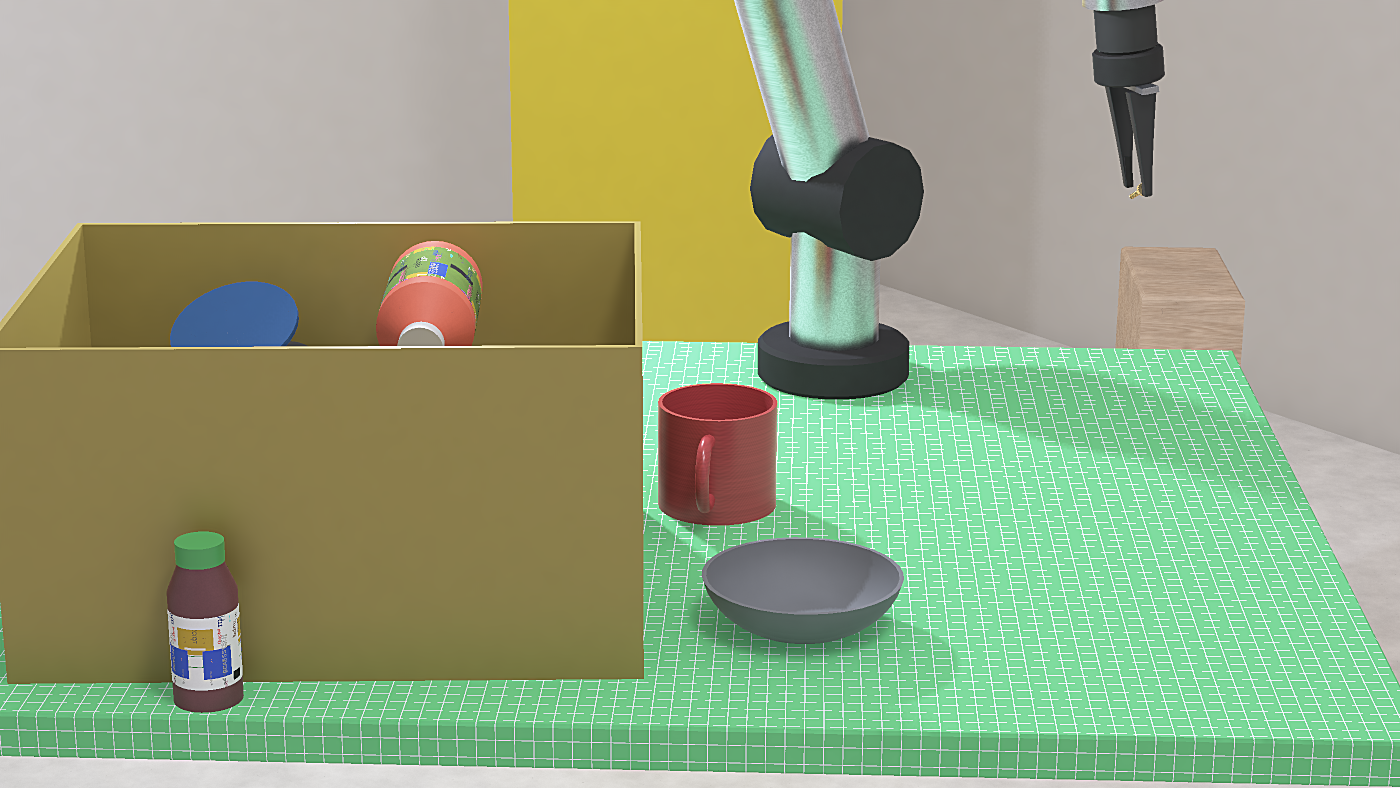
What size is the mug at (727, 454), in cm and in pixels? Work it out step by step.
Physical size ≈ 8.6 cm
Opposite edges: (658, 454), (776, 454)
Size in pixels = 776 - 658 = 118 px
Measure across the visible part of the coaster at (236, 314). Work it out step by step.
Physical size ≈ 8.6 cm
Opposite edges: (180, 314), (298, 314)
Size in pixels = 298 - 180 = 118 px
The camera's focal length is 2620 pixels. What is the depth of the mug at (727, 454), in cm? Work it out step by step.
Distance = focal length * physical size / size in pixels = 2620 * 8.6 / 118 = 190.9 cm
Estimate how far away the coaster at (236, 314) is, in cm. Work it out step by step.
Distance = focal length * physical size / size in pixels = 2620 * 8.6 / 118 = 190.9 cm
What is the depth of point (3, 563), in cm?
162.4
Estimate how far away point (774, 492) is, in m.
1.94
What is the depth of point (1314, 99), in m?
4.20
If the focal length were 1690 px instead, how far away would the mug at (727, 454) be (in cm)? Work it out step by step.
Distance = focal length * physical size / size in pixels = 1690 * 8.6 / 118 = 123.2 cm
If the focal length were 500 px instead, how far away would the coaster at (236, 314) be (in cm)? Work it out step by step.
Distance = focal length * physical size / size in pixels = 500 * 8.6 / 118 = 36.4 cm
